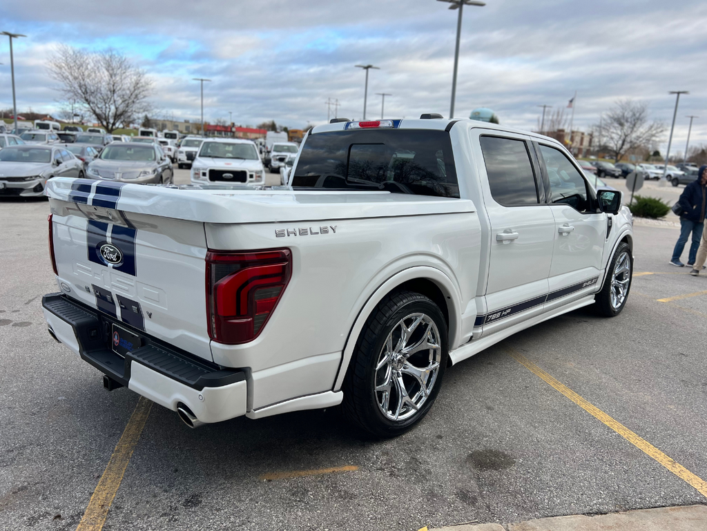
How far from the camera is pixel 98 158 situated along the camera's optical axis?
14.0 metres

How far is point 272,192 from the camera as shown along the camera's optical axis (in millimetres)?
3102

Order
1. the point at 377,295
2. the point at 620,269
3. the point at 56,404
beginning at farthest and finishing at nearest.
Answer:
the point at 620,269 > the point at 56,404 > the point at 377,295

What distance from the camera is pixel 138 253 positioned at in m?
2.50

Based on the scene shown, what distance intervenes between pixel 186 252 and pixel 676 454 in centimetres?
303

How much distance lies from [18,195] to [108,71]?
3305 cm

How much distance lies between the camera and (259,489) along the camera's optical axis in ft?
8.51

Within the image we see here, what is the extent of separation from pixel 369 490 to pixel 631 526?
1.24 metres

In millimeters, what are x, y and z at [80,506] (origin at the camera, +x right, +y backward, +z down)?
(-1275, -2414, 1125)

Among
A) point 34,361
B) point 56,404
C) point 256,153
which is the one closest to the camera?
point 56,404

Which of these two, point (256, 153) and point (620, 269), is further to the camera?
point (256, 153)

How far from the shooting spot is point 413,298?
293 centimetres

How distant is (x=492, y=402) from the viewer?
366 cm

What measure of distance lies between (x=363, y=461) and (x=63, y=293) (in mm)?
2130

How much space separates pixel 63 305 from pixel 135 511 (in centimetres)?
140

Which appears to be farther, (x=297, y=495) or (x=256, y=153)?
(x=256, y=153)

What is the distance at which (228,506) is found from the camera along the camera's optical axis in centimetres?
245

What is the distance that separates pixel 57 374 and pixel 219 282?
2.40 metres

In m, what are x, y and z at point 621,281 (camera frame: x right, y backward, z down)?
(3.13, -6.03, 0.19)

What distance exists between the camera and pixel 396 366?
3.02 m

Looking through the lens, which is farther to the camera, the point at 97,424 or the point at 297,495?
the point at 97,424

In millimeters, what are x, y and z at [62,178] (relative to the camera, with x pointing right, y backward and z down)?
(-1724, -3064, -516)

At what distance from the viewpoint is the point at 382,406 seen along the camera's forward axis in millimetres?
2980
